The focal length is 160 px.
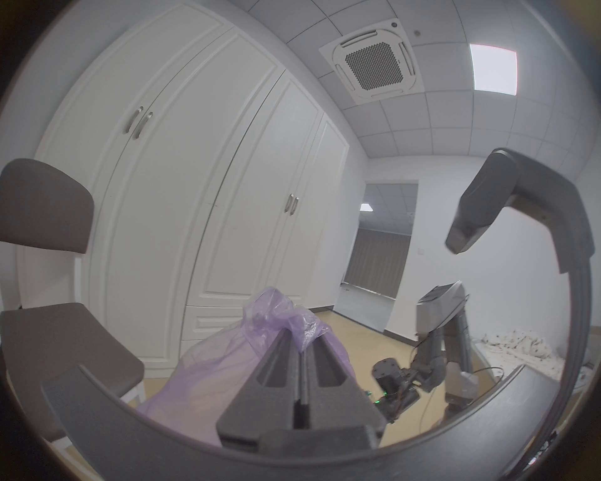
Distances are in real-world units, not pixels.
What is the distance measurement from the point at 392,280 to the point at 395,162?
4.391 metres

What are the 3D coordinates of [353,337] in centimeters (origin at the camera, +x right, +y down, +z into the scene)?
(64.6, 117.4, 175.4)

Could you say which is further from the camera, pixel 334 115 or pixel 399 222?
pixel 399 222

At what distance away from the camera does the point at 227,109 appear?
1.779 feet

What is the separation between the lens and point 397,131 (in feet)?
6.251

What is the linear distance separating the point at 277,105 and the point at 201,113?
40.7cm

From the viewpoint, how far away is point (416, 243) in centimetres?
202.3

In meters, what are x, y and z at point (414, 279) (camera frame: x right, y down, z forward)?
(1.586, 0.527, 1.945)

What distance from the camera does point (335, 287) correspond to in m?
2.644

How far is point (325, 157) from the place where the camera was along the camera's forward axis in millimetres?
1045

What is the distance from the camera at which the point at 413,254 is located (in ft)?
6.655

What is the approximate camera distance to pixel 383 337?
1.913 m

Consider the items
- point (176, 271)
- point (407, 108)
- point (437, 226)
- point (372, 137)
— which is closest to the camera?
point (176, 271)

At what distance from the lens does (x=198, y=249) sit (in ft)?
1.940

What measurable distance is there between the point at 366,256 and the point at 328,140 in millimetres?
5991

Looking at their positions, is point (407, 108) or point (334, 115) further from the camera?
point (334, 115)

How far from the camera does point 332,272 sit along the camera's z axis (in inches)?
97.93

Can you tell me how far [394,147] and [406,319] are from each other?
8.830ft

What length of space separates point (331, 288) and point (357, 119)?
2.661 m

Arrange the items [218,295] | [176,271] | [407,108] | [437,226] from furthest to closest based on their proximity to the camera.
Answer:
1. [437,226]
2. [407,108]
3. [218,295]
4. [176,271]

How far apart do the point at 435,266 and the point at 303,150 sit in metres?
2.206

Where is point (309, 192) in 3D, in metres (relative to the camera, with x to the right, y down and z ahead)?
(0.055, -0.304, 0.991)

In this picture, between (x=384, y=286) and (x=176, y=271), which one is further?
(x=384, y=286)
